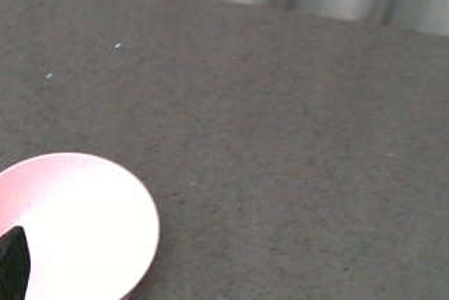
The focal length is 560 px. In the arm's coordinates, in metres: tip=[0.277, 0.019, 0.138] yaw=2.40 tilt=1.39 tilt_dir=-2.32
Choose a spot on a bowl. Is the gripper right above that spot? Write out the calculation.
Bowl: at (84, 213)
Where the gripper would land: below the image
Error right in the image ≈ -0.069 m
Error up in the image ≈ 0.198 m
Image right, in the arm's axes = (cos(yaw), sin(yaw)) = (cos(2.40), sin(2.40)) = (-0.737, 0.675)
Image up, in the arm's axes = (-sin(yaw), cos(yaw)) = (-0.675, -0.737)
Move = error right * image right + error up * image up = -0.069 * (-0.737, 0.675) + 0.198 * (-0.675, -0.737) = (-0.083, -0.193) m
New position = tip + move = (0.277, 0.019) + (-0.083, -0.193) = (0.194, -0.174) m
Length of the move = sqrt((-0.083)^2 + (-0.193)^2) = 0.210 m
Lined up (within 0.02 m)? 0.210 >= 0.02, so no
